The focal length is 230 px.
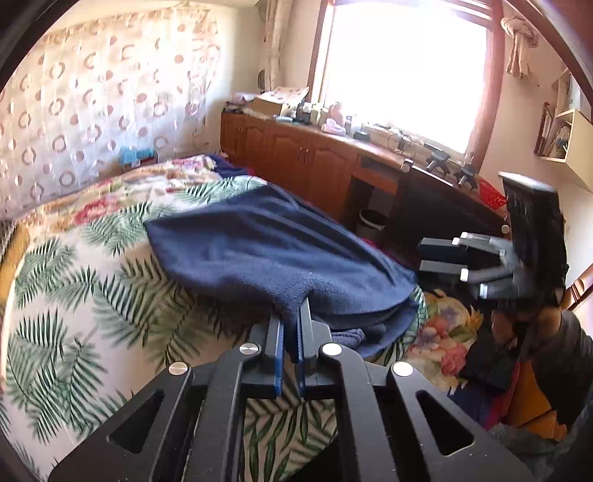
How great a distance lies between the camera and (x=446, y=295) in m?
0.573

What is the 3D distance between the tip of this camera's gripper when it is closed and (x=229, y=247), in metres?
0.141

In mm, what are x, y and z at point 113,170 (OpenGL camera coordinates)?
(-1470, 659, -1383)

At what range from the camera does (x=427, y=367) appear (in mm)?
449

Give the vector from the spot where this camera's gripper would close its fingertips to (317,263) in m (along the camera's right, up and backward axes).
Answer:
(0.029, 0.021, -0.113)

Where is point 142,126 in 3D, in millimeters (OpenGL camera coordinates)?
(-1219, 1014, -1382)

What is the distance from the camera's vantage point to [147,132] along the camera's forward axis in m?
1.441

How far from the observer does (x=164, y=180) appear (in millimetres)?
1019

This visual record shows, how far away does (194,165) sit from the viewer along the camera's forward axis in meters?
1.200

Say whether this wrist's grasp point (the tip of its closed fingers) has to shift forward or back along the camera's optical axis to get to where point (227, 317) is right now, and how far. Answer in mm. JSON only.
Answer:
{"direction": "forward", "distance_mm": 108}

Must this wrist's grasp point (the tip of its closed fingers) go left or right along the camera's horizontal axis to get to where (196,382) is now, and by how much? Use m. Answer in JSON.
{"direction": "left", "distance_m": 0.031}

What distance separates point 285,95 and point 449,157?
4.452 ft

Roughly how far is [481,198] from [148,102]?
7.981ft

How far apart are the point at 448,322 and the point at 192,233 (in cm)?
67.8

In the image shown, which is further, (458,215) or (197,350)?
(458,215)

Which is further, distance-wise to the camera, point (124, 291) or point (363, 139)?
point (363, 139)

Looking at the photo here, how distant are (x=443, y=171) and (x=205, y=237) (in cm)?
136.0

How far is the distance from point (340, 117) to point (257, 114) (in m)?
0.675

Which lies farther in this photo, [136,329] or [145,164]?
[145,164]

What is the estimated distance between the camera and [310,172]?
57.78 inches

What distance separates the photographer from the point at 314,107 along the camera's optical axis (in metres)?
1.558

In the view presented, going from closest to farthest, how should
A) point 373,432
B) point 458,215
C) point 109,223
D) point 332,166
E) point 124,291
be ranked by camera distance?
point 373,432, point 124,291, point 109,223, point 458,215, point 332,166

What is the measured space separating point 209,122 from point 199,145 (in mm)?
235

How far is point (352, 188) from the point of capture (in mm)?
1353

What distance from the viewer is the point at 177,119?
61.07 inches

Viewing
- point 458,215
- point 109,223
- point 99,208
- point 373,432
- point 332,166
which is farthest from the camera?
point 332,166

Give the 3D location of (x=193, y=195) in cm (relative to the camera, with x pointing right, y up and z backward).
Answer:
(-19.2, 10.7, -41.5)
